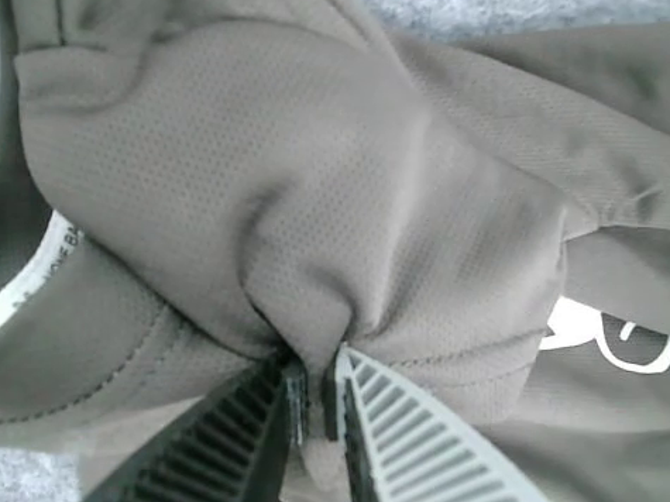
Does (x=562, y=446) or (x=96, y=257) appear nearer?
(x=96, y=257)

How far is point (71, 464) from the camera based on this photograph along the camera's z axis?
19.9 centimetres

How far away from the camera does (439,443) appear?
9.6cm

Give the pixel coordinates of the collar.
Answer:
(7, 310)

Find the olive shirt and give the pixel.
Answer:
(358, 182)

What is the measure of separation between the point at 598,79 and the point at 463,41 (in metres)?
0.035

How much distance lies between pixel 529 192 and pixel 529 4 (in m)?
0.051

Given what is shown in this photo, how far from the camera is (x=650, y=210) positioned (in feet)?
0.521

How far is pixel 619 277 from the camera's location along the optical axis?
170 millimetres

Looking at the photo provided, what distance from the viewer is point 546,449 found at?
17.7cm

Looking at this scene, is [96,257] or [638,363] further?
[638,363]

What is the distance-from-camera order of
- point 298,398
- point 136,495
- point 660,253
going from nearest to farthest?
1. point 136,495
2. point 298,398
3. point 660,253

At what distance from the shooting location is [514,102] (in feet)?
0.510

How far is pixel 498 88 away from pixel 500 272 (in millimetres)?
45

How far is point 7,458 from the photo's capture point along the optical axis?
19.9 centimetres

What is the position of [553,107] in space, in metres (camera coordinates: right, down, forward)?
(0.053, -0.035, 0.156)

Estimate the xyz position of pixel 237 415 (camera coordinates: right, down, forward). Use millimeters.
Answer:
(-16, 27, 107)

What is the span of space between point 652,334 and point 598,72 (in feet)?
0.239

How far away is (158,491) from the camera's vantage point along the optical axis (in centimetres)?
8.6
